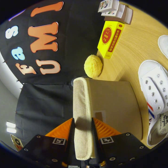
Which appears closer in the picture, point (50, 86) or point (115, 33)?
point (115, 33)

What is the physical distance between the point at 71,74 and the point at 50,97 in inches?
21.44

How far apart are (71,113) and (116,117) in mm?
1034

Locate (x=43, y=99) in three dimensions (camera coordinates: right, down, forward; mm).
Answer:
(-641, 279, 1078)

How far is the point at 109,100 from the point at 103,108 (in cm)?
3.2

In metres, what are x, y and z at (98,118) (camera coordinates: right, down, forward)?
(0.032, 0.085, 0.146)

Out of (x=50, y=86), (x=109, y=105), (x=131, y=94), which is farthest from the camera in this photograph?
(x=50, y=86)

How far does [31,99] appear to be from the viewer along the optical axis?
1019 mm

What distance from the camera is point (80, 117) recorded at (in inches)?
5.67

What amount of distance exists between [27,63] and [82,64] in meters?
0.733

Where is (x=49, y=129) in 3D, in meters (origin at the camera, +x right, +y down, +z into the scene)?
(-0.483, 0.730, 0.825)

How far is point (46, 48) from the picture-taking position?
2.116ft

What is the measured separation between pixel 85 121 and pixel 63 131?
60mm

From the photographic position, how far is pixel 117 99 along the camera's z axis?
0.192 meters

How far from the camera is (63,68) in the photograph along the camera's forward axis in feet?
3.124

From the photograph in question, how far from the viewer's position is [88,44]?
2.136 feet

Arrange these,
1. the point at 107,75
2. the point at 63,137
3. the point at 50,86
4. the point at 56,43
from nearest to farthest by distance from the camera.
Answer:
1. the point at 63,137
2. the point at 107,75
3. the point at 56,43
4. the point at 50,86

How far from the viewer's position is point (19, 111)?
828mm

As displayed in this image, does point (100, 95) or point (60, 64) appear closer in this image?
point (100, 95)

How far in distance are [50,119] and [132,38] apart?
4.162 ft

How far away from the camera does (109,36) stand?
32.1 centimetres

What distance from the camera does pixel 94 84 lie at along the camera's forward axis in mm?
206

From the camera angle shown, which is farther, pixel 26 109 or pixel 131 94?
pixel 26 109
